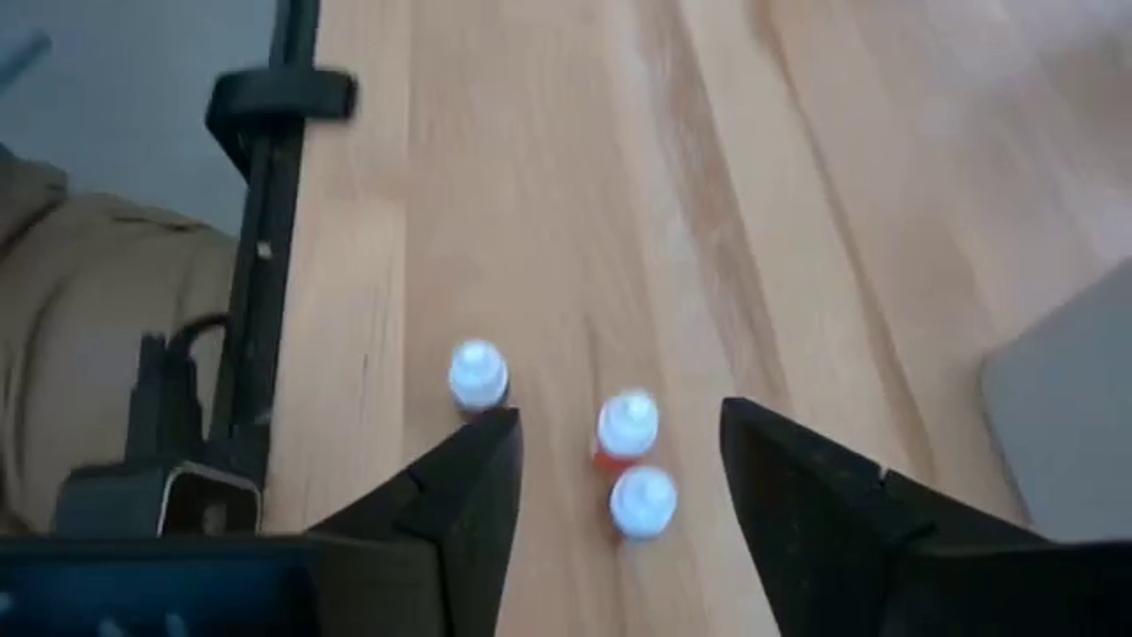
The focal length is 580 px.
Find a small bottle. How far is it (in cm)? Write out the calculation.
Pixel: (630, 414)
Edges: (596, 426), (657, 435)
Span in pixels = sqrt((657 - 596)^2 + (435 - 426)^2) = 62 px
True span ≈ 1.8 cm
Depth = focal length * true span / span in pixels = 580 * 1.8 / 62 = 16.8 cm
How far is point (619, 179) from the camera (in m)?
0.25
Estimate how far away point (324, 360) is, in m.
0.20
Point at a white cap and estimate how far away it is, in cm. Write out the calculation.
Pixel: (642, 498)
Edges: (643, 466), (643, 538)
Span in pixels = 538 - 466 = 72 px
True span ≈ 2.0 cm
Depth = focal length * true span / span in pixels = 580 * 2.0 / 72 = 16.1 cm
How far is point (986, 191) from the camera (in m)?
0.26
